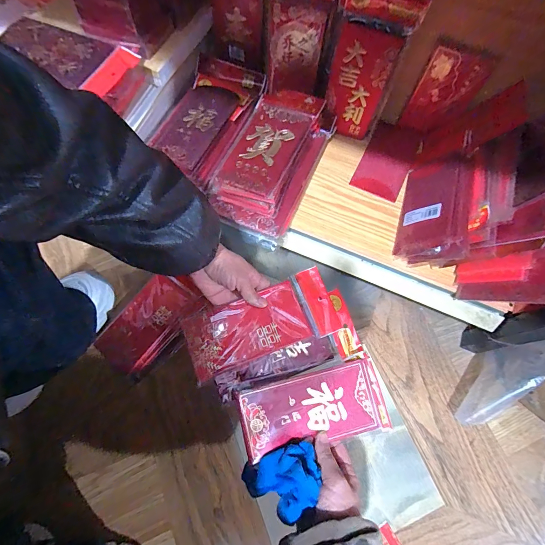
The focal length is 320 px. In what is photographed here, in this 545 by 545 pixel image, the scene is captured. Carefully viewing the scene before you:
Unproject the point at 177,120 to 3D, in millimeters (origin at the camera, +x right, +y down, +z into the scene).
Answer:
(-160, -258, 538)

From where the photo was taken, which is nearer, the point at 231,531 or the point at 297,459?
the point at 297,459

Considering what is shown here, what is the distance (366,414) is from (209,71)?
0.620m

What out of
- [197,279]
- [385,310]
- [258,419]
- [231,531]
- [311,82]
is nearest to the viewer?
[258,419]

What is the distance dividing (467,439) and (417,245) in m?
0.336

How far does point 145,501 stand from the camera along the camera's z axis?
1.588 ft

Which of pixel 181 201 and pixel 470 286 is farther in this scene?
pixel 470 286

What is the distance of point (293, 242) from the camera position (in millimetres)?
534

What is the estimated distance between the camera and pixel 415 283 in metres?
0.504

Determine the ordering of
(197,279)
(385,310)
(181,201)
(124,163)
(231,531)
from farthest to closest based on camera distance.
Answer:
(385,310)
(231,531)
(197,279)
(181,201)
(124,163)

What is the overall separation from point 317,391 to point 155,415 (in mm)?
292

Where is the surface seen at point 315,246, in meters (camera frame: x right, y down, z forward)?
(0.071, -0.043, 0.528)

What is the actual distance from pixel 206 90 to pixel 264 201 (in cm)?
26.8

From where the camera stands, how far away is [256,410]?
390 mm

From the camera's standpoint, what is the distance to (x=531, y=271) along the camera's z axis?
1.323 feet

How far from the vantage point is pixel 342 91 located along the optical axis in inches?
20.55

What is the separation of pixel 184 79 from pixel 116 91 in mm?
158

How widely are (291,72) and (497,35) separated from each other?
297 millimetres

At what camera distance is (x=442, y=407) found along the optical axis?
1.775 feet

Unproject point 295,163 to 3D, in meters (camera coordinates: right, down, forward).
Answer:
(0.036, -0.168, 0.489)

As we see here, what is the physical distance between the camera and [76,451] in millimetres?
504

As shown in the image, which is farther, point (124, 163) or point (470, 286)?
point (470, 286)

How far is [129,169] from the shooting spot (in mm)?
281
